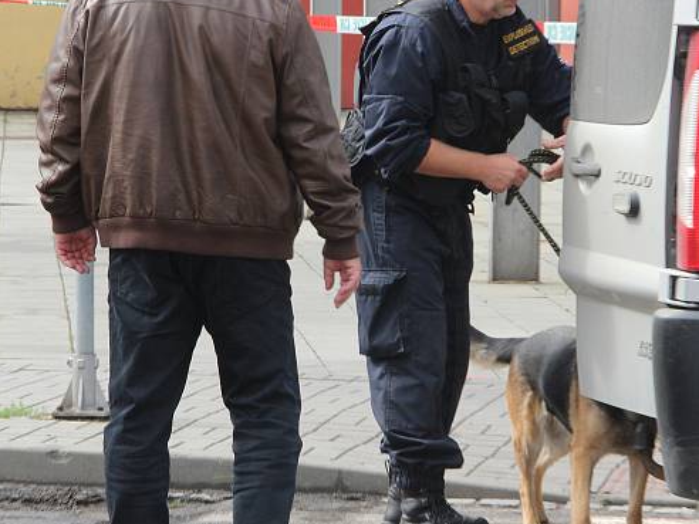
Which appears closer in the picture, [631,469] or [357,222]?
[357,222]

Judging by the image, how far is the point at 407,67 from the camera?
1033cm

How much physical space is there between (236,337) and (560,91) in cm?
240

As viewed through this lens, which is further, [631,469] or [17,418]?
[17,418]

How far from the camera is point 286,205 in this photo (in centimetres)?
879

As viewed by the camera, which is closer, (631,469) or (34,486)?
(631,469)

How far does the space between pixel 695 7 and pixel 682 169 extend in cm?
38

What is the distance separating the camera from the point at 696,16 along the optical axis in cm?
818

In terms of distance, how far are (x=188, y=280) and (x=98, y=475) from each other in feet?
13.2

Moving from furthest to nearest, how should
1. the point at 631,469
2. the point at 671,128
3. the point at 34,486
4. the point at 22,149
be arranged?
the point at 22,149
the point at 34,486
the point at 631,469
the point at 671,128

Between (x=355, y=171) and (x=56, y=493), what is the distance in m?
2.35

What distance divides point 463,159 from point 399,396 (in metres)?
0.75

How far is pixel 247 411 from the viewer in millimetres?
8995

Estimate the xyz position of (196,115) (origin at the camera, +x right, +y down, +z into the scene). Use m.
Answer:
(-0.37, -0.35, 8.53)

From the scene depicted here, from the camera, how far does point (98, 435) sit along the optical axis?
43.7 feet

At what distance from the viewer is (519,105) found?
10.7 meters

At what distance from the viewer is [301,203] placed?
29.5 feet

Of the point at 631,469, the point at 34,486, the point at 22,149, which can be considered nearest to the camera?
the point at 631,469

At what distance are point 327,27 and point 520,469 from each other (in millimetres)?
11969

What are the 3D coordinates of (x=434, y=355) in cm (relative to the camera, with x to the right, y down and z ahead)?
(25, 28, 1062)

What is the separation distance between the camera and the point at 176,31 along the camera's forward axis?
8525 mm

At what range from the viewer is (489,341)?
452 inches

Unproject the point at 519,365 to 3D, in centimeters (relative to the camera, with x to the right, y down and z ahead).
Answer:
(54, 33, 1129)
